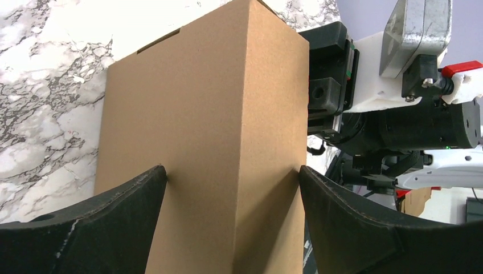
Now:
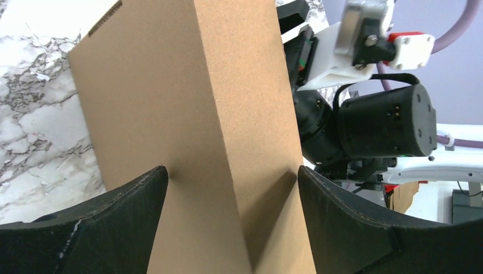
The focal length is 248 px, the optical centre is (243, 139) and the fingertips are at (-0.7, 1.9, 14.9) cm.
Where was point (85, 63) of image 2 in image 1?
[124, 73]
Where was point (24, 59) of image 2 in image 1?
[63, 62]
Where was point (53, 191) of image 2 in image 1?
[84, 185]
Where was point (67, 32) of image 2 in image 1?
[101, 39]
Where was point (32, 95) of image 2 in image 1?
[69, 95]
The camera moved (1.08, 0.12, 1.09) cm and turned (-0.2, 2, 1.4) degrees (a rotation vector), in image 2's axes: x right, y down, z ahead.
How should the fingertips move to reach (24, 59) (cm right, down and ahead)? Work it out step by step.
Same point in image 1: (63, 62)
Lens distortion: small
Without the rotation = (63, 62) rotated by (0.2, -2, -1.4) degrees = (47, 64)
Shift in x = 47 − 24 = 23 px
Pixels from centre = 47 − 243 = -196 px
Depth = (focal length × move right − pixels from centre × move ahead) ÷ shift = (248 × 1.08 − (-196) × 1.09) ÷ 23 = (267.84 − (-213.64)) ÷ 23 = 481.48 ÷ 23 = 20.9 cm
Right of the camera ≈ -18.8 cm
Down from the camera ≈ -6.9 cm
Offset = (right, down, depth) − fingertips = (-18.8, -6.9, 20.9) − (-0.7, 1.9, 14.9) = (-18.1, -8.8, 6.0) cm
Is that point where the fingertips would close? no
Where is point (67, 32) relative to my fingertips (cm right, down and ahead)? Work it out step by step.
Same point in image 1: (101, 39)
Lens distortion: small, but the parallax is too slight for a reliable depth
Depth ≈ 22.4 cm
Right of the camera ≈ -16.2 cm
Down from the camera ≈ -9.8 cm
Offset = (right, down, depth) − fingertips = (-16.2, -9.8, 22.4) − (-0.7, 1.9, 14.9) = (-15.5, -11.7, 7.5) cm
Is that point where the fingertips would close? no
